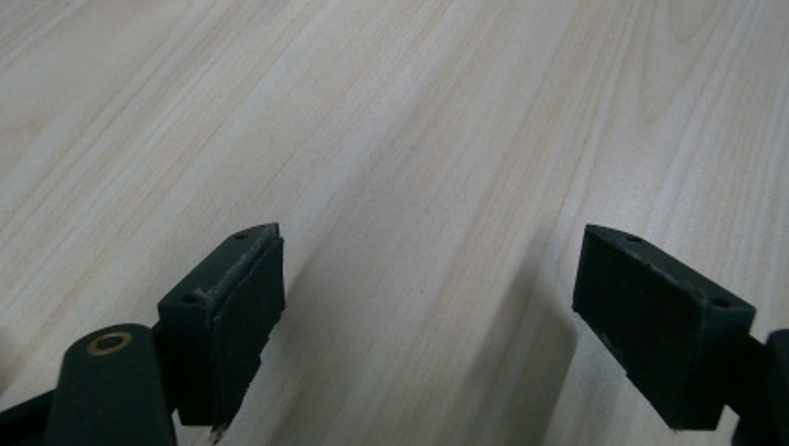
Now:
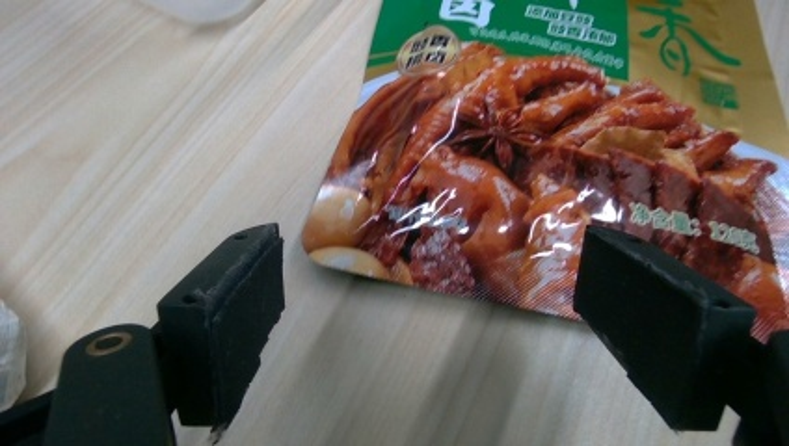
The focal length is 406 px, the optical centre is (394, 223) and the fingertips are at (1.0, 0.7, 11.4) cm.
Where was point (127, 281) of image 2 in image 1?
[95, 274]
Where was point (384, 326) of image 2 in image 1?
[399, 326]
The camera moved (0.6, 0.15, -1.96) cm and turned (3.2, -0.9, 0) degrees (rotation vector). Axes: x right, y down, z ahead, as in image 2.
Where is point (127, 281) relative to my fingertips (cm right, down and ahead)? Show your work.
Match in image 1: (95, 274)
Lens distortion: small
With the camera's turn undone = (95, 274) rotated by (-3.2, 0.9, 0) degrees = (102, 297)
Shift in x = 102 − 127 = -25 px
Pixels from centre = 102 − 394 = -292 px
Depth = (focal length × move right − pixels from centre × move ahead) ÷ shift = (406 × 0.6 − (-292) × (-1.96)) ÷ (-25) = (243.6 − 572.32) ÷ (-25) = -328.72 ÷ (-25) = 13.1 cm
Right of the camera = (x − centre x) × depth ÷ focal length = (127 − 394) × 13.1 ÷ 406 = -8.6 cm
Down from the camera = (y − centre y) × depth ÷ focal length = (281 − 223) × 13.1 ÷ 406 = 1.9 cm
From the fingertips = (right, down, depth) − fingertips = (-8.6, 1.9, 13.1) − (1.0, 0.7, 11.4) = (-9.6, 1.2, 1.7) cm
Would closing now pinch that exact spot? no
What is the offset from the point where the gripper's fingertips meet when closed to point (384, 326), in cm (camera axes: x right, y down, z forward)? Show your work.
Match in image 1: (399, 326)
Lens distortion: small
With the camera's turn undone = (399, 326) rotated by (-3.2, 0.9, 0) degrees = (406, 351)
Shift in y = 351 − 326 = 25 px
Pixels from centre = 351 − 223 = 128 px
Depth = (focal length × move down − pixels from centre × move ahead) ÷ shift = (406 × 0.15 − 128 × (-1.96)) ÷ 25 = (60.9 − (-250.88)) ÷ 25 = 311.78 ÷ 25 = 12.5 cm
Right of the camera = (x − centre x) × depth ÷ focal length = (384 − 394) × 12.5 ÷ 406 = -0.3 cm
Down from the camera = (y − centre y) × depth ÷ focal length = (326 − 223) × 12.5 ÷ 406 = 3.2 cm
From the fingertips = (right, down, depth) − fingertips = (-0.3, 3.2, 12.5) − (1.0, 0.7, 11.4) = (-1.3, 2.5, 1.1) cm
Would closing now pinch that exact spot? no
